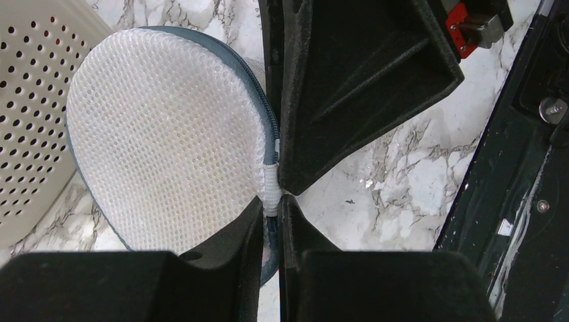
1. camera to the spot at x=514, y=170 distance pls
0.290 meters
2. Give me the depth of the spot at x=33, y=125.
0.205 meters
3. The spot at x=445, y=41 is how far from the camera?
0.095 meters
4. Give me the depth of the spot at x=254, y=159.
0.129 meters
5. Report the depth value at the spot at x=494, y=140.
0.294 meters
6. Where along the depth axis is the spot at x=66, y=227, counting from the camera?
0.273 meters
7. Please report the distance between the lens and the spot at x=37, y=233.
0.271 meters
